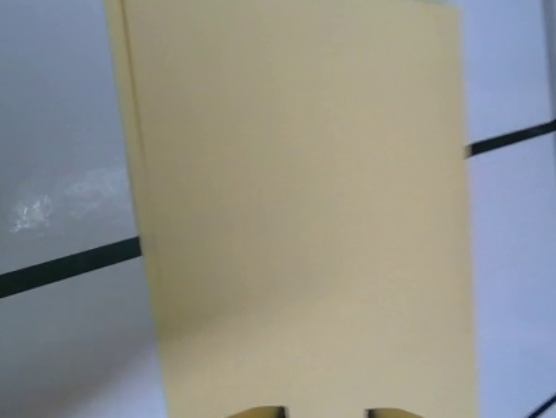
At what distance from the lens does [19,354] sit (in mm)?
98

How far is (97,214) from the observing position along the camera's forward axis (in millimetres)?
104

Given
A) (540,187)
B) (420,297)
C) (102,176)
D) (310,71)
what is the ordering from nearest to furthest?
(102,176) → (310,71) → (420,297) → (540,187)

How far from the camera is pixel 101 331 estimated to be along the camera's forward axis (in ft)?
0.343

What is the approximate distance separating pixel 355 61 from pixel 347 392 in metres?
0.084

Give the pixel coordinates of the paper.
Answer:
(302, 192)

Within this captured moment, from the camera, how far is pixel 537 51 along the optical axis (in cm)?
17.6

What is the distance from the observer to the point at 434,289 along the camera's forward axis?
153 millimetres

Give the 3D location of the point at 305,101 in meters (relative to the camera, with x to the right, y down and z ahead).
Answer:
(0.007, -0.025, 0.127)

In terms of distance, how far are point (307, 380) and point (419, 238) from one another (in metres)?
0.050

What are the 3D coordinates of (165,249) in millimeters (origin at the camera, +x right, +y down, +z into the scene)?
(-23, 8, 111)

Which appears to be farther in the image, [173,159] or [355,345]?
[355,345]

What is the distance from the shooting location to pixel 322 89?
0.130 m

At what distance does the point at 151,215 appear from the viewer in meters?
0.109

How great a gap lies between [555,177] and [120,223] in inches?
5.97

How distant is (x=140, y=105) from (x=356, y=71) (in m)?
0.056

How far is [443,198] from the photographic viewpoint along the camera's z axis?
0.504 ft

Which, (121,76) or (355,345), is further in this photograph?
(355,345)
